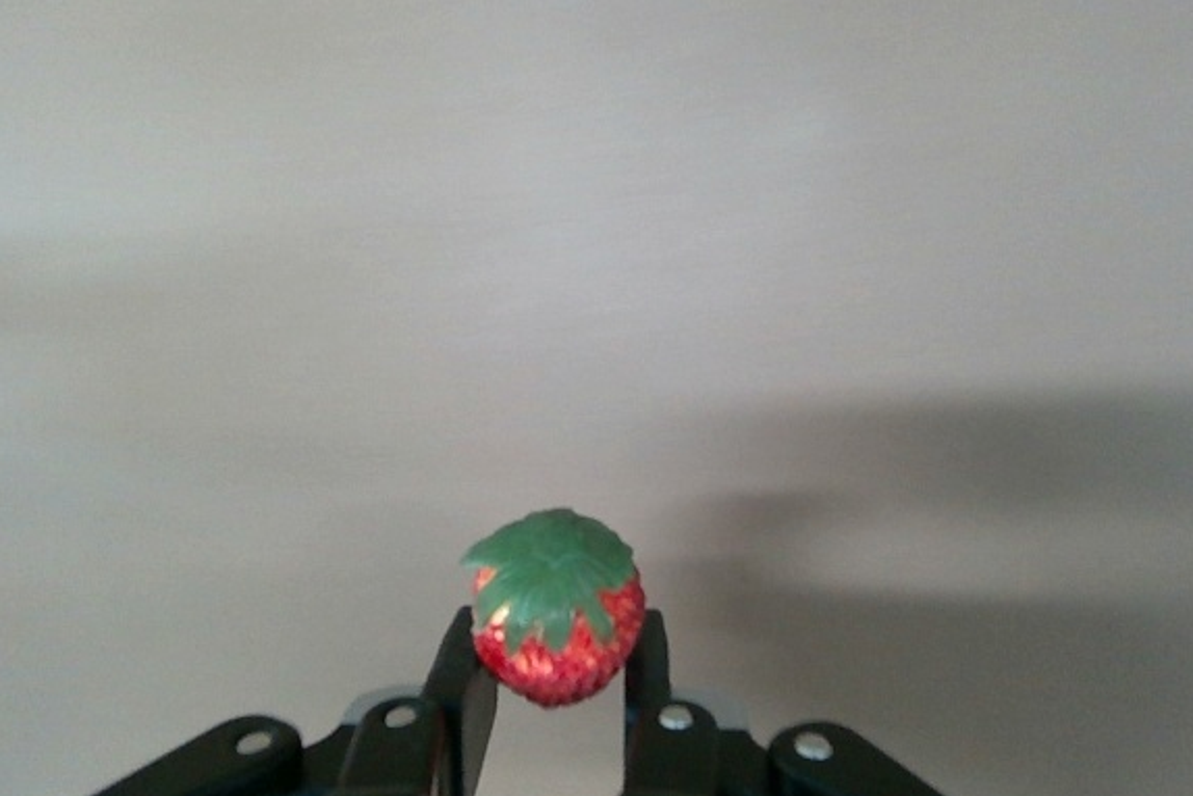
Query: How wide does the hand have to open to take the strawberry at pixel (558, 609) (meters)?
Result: 0.028 m or so.
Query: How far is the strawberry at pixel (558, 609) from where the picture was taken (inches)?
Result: 5.1 in.
